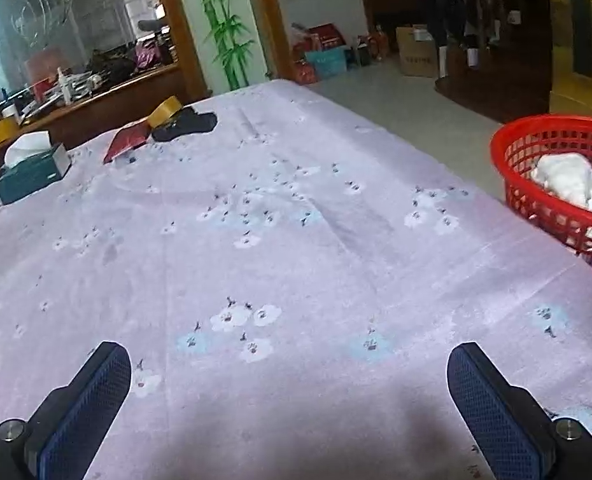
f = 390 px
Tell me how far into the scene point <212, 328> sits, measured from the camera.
24 cm

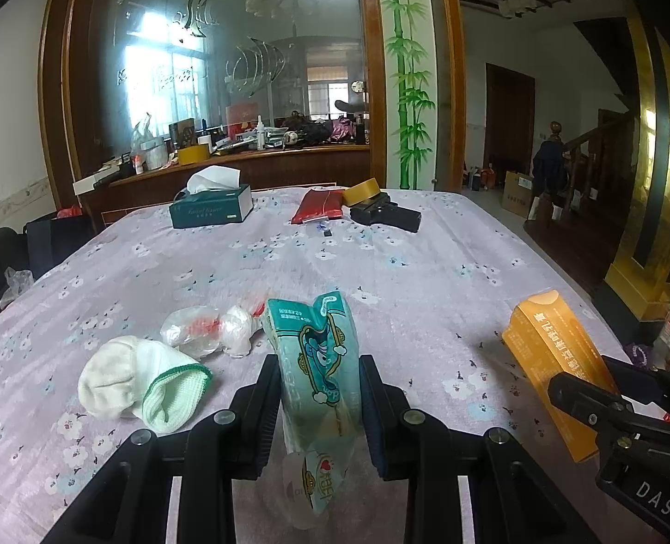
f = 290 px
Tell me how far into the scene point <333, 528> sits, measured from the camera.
10 cm

